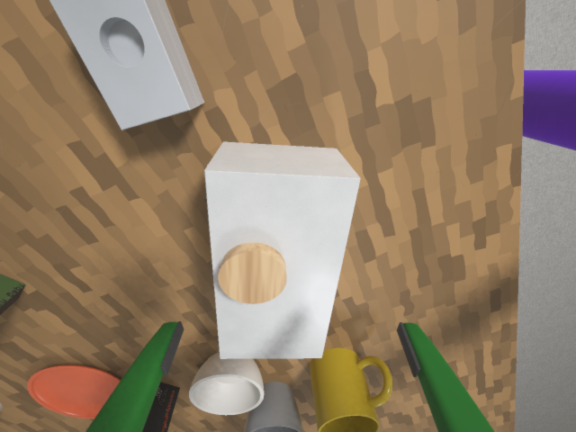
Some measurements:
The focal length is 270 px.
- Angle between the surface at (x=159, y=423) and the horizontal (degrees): 90°
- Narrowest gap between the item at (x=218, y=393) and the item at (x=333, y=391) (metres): 0.064 m
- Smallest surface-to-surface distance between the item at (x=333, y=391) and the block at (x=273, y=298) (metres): 0.096 m
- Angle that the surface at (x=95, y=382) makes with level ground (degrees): 0°
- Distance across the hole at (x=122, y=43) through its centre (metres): 0.024 m
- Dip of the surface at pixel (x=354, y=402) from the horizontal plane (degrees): 90°
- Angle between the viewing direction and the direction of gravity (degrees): 29°
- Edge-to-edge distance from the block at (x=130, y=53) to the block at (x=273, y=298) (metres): 0.032 m
